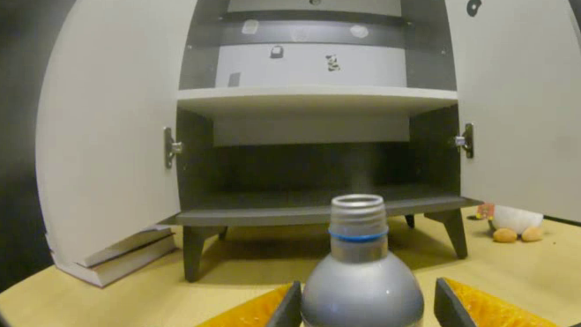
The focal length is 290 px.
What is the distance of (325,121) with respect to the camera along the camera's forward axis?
61.5cm

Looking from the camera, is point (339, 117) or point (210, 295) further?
point (339, 117)

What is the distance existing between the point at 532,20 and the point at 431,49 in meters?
0.293

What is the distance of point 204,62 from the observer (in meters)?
0.530

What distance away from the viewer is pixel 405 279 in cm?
11.0

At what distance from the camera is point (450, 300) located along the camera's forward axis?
0.107m

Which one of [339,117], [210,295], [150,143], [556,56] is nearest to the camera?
[556,56]

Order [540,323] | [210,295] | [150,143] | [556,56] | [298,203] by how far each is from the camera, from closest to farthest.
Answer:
[540,323] → [556,56] → [150,143] → [210,295] → [298,203]

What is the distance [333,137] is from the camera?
2.036ft

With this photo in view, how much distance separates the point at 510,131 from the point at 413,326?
0.973 ft

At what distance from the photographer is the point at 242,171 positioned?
630mm

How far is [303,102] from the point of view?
0.436 meters

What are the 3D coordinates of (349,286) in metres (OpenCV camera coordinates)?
(0.022, 0.060, 0.109)

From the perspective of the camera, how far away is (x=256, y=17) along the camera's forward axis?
627 mm

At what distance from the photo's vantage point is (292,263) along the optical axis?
1.603ft

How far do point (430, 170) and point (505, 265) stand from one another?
25.4cm

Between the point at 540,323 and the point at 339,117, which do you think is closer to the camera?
the point at 540,323

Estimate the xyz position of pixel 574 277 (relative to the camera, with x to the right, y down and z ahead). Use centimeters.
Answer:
(40.1, 20.7, 22.3)

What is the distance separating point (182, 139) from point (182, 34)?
0.569 feet

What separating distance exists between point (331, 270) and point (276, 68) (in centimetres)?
60.9

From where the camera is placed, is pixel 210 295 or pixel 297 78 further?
pixel 297 78

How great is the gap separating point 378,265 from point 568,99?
25.7 centimetres

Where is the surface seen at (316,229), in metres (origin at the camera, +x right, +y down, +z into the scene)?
(0.061, 0.189, 0.692)
